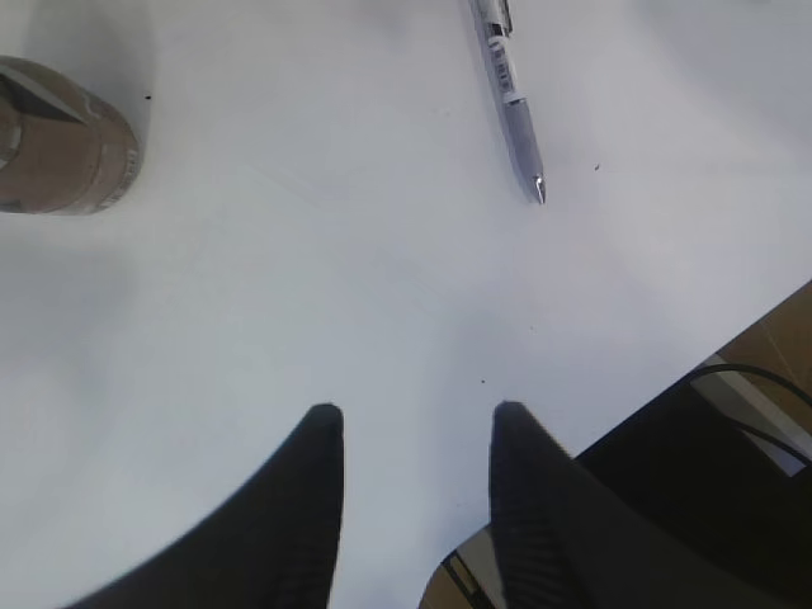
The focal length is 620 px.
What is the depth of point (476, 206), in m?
0.337
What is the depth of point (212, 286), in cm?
32.3
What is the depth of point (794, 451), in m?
0.579
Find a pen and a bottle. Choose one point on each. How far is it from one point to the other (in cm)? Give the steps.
Pen: pixel (525, 133), depth ≈ 32.9 cm
Bottle: pixel (69, 149), depth ≈ 23.1 cm
Gap across the image ≈ 18.9 cm
Depth gap = 32.9 - 23.1 = 9.8 cm
Total distance = √(gap across the image² + depth gap²) = √(18.9² + 9.8²) = 21.3 cm
